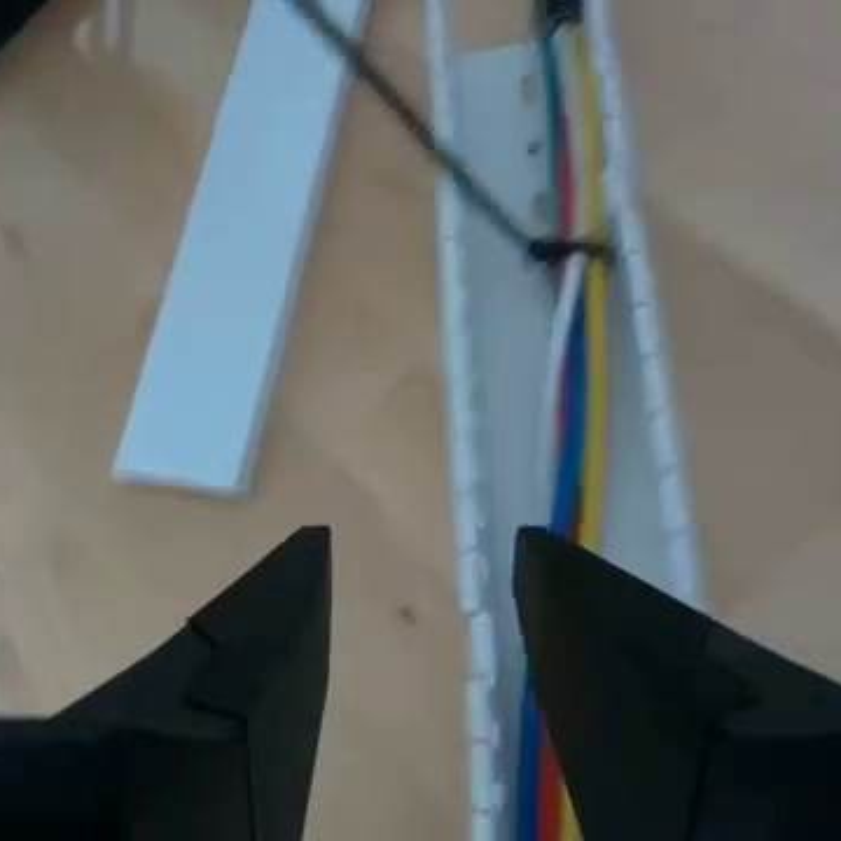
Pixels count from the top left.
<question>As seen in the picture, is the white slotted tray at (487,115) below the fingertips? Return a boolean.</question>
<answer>false</answer>
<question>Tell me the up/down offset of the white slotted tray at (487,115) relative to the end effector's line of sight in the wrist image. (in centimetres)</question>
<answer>up: 6.8 cm</answer>
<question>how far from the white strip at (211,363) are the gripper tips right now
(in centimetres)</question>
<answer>about 16.9 cm</answer>
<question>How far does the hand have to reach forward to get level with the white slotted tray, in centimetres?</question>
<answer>about 19.7 cm</answer>
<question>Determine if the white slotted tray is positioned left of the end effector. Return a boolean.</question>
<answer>false</answer>
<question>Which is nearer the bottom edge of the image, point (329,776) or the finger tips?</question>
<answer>point (329,776)</answer>
